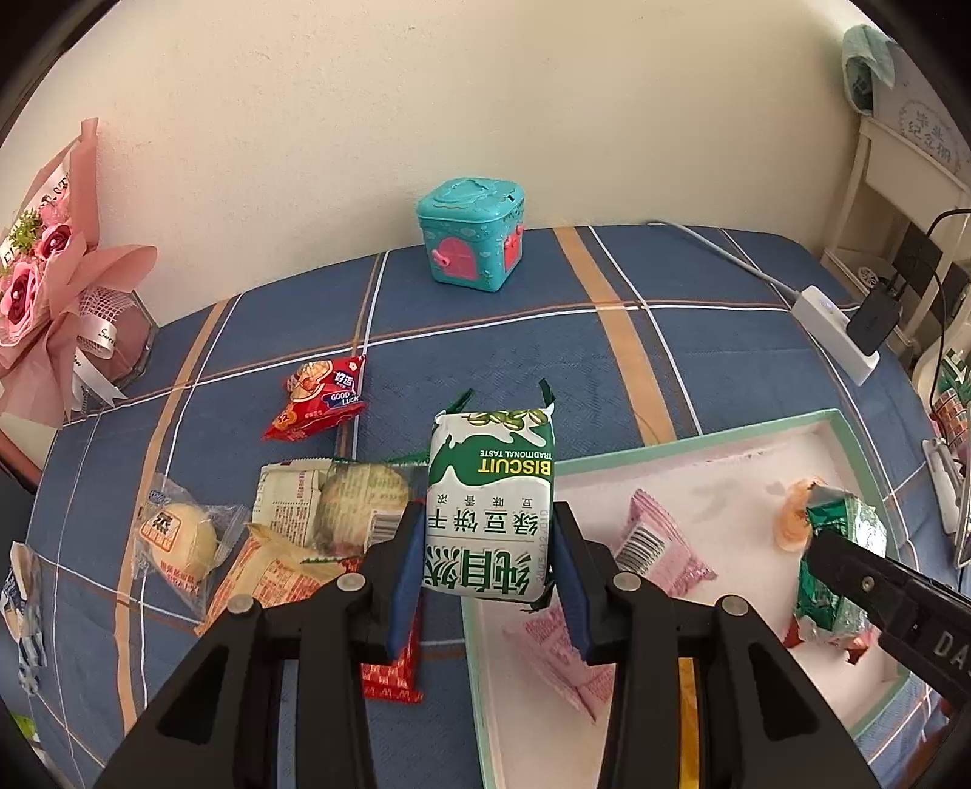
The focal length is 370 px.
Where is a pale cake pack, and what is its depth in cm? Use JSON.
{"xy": [340, 504], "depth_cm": 18.7}
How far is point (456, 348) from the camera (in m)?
0.281
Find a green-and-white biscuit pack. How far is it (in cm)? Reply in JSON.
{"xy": [490, 504], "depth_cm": 11.0}
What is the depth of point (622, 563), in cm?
15.3
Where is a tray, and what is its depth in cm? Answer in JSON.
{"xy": [701, 443], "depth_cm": 19.5}
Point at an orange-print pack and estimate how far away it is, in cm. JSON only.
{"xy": [274, 580], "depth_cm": 15.9}
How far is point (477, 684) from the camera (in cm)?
13.7
